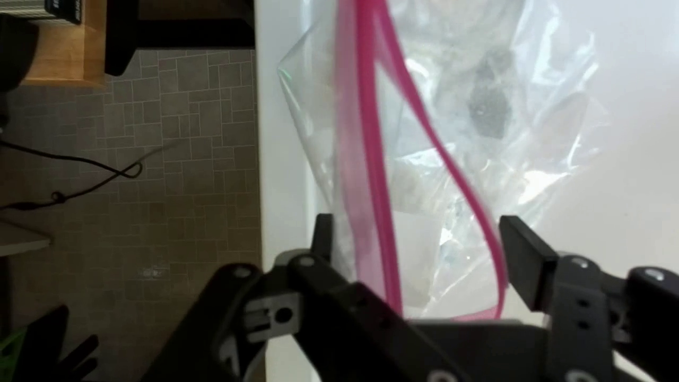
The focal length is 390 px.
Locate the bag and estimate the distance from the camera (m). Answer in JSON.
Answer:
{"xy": [477, 154], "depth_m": 0.241}

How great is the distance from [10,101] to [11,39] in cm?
136.2

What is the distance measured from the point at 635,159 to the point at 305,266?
21.8 cm

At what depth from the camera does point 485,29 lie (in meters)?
0.240

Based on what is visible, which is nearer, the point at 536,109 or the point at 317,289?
the point at 317,289

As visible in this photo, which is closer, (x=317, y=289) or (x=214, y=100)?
(x=317, y=289)

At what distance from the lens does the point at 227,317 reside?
9.4cm

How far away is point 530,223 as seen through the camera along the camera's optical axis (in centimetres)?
24.0

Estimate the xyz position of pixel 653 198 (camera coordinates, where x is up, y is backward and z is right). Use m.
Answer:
(-0.003, -0.227, 0.181)

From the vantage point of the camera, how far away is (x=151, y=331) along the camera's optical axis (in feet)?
4.331

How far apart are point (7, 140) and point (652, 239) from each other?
1.850 meters

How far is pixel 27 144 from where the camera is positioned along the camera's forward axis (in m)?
1.402

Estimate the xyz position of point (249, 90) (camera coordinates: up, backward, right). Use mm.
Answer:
(318, -1216, -291)

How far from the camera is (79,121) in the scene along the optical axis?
1.357 meters

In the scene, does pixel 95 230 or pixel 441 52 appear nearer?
pixel 441 52

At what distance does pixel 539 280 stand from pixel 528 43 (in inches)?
6.59

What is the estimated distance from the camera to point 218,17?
3.713 ft

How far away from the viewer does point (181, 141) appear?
1.273 metres
